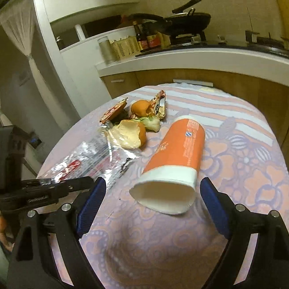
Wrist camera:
How far does the camera sit from the spot at (238,199)? I need it in cm.
11.9 centimetres
Between the wooden kitchen counter seen at (221,58) and the cup seen at (172,164), what's the distance? I need it in cm.
28.7 centimetres
Who is nearer to the camera, the wooden kitchen counter seen at (221,58) or the cup seen at (172,164)?
the cup
